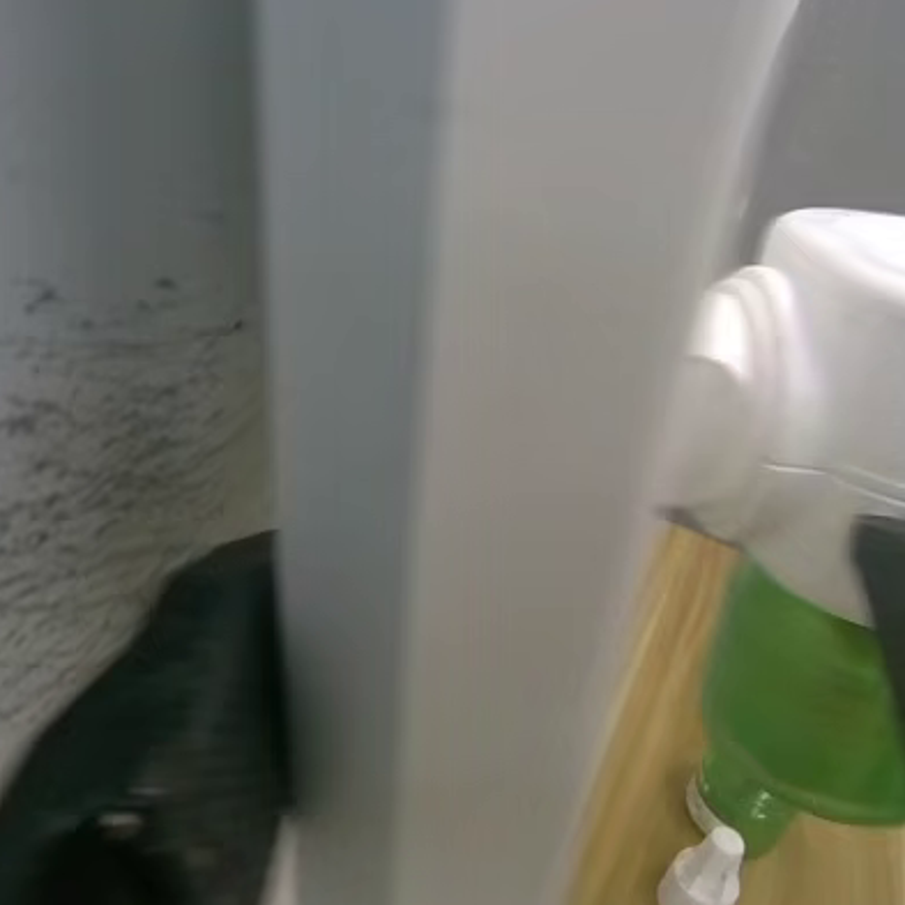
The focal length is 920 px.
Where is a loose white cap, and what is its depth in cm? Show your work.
Position in the image: (703, 880)
Edge pixels: (671, 863), (737, 896)
Span in pixels = sqrt((737 - 671)**2 + (896 - 863)**2) = 74 px
Physical span ~ 2.7 cm
Distance = focal length * physical span / span in pixels = 920 * 2.7 / 74 = 33.6 cm
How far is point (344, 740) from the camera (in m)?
0.074
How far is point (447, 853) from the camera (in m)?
0.082
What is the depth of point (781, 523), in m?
0.111
